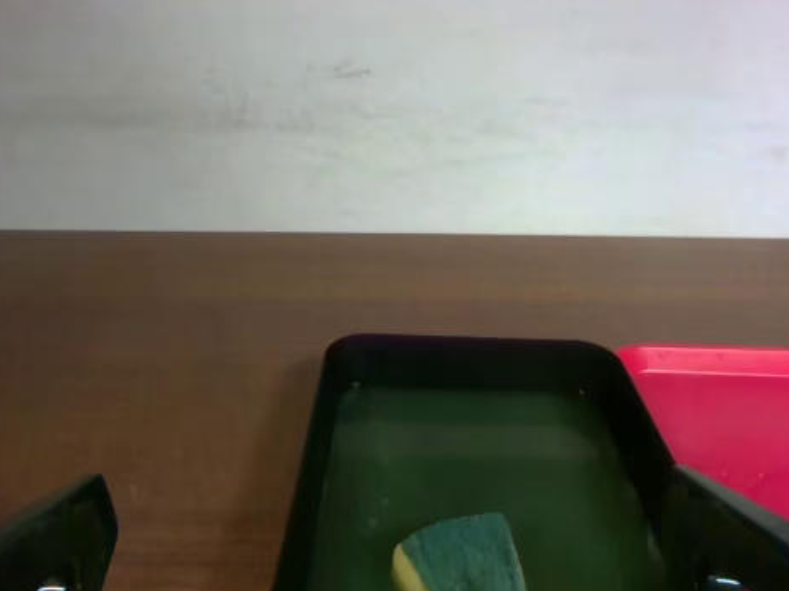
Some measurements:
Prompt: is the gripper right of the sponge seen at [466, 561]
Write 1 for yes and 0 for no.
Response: 0

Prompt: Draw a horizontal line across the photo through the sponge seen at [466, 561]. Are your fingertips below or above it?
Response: above

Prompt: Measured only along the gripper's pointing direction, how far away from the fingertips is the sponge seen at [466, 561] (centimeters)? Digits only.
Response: 9.5

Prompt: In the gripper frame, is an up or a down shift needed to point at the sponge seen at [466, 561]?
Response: down

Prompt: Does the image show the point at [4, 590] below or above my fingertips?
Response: below

